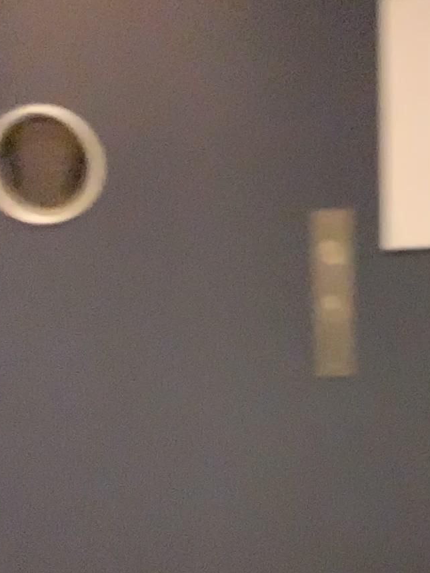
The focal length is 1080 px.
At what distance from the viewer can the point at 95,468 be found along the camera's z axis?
194cm

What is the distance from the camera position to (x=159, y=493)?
1946 mm

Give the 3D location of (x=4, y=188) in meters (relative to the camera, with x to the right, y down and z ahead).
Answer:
(-0.35, -0.16, 1.87)

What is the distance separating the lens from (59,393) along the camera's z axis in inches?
75.5

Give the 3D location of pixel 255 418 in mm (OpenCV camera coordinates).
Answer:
(71, 238, 1933)

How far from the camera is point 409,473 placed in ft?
6.41

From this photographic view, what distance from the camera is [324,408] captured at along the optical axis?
6.35ft

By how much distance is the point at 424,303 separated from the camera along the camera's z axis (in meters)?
1.95

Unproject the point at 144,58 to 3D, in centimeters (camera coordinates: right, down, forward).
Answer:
(-11, -37, 184)

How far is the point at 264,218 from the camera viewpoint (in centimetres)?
190

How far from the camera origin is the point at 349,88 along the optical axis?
1.88 meters

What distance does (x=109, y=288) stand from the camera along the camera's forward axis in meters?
1.90
